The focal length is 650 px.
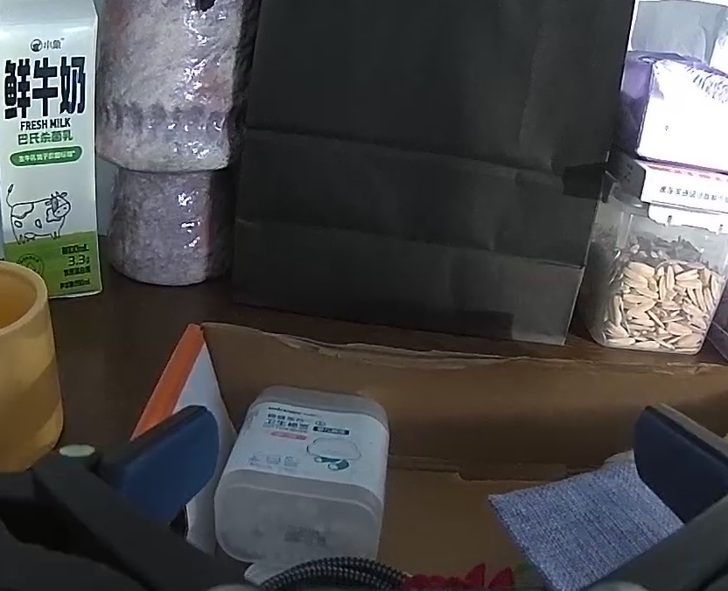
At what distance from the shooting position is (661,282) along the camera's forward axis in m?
0.449

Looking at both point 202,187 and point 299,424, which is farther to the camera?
point 202,187

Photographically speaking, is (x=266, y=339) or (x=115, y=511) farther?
(x=266, y=339)

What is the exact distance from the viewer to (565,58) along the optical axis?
1.316 ft

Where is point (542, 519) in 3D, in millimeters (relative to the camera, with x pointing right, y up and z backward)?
(64, -84, -227)

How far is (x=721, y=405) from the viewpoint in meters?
0.311

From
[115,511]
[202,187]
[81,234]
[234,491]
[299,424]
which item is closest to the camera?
[115,511]

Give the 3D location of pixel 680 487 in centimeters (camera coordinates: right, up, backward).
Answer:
(6.0, -3.8, -11.2)

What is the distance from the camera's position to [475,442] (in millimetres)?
315

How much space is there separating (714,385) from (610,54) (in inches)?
8.98

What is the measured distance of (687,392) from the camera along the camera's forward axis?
1.013 ft

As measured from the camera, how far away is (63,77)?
38.7cm

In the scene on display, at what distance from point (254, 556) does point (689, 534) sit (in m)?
0.198

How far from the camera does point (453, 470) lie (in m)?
0.319

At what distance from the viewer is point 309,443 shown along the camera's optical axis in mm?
260

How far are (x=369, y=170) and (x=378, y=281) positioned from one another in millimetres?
81

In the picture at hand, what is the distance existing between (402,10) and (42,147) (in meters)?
0.261

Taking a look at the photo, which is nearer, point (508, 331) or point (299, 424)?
point (299, 424)

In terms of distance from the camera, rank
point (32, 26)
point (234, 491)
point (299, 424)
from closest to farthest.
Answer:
1. point (234, 491)
2. point (299, 424)
3. point (32, 26)

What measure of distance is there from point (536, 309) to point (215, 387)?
26.0cm

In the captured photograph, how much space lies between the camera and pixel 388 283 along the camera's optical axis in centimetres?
47.3

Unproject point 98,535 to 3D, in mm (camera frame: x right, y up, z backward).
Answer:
(-34, -31, -74)

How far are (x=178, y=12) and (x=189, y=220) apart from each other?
15.5cm
